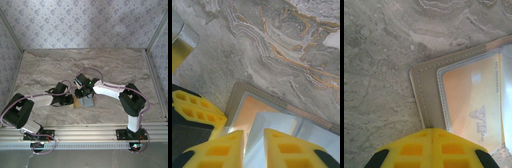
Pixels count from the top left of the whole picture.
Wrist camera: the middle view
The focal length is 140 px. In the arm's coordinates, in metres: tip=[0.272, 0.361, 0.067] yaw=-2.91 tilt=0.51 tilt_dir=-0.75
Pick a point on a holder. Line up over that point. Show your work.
Holder: at (231, 101)
Where the gripper would land: (268, 117)
Error right in the image ≈ -0.041 m
Error up in the image ≈ 0.015 m
Image right, in the arm's axes = (cos(yaw), sin(yaw)) = (cos(-2.91), sin(-2.91)) = (-0.973, -0.230)
Image up, in the arm's axes = (-sin(yaw), cos(yaw)) = (0.230, -0.973)
Move = error right · image right + error up · image up = -0.041 · (-0.973, -0.230) + 0.015 · (0.230, -0.973) = (0.043, -0.005) m
Target = tip + move = (0.272, 0.361) + (0.043, -0.005) = (0.315, 0.356) m
Length of the move = √(0.043² + (-0.005)²) = 0.043 m
Lined up before moving (within 0.02 m)? 0.043 ≥ 0.02, so no
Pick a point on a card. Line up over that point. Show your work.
Card: at (247, 113)
Where the gripper would land: (268, 117)
Error right in the image ≈ -0.022 m
Error up in the image ≈ 0.002 m
Image right, in the arm's axes = (cos(yaw), sin(yaw)) = (cos(-2.91), sin(-2.91)) = (-0.973, -0.230)
Image up, in the arm's axes = (-sin(yaw), cos(yaw)) = (0.230, -0.973)
Move = error right · image right + error up · image up = -0.022 · (-0.973, -0.230) + 0.002 · (0.230, -0.973) = (0.022, 0.003) m
Target = tip + move = (0.272, 0.361) + (0.022, 0.003) = (0.294, 0.364) m
Length of the move = √(0.022² + 0.003²) = 0.022 m
Lined up before moving (within 0.02 m)? 0.022 ≥ 0.02, so no
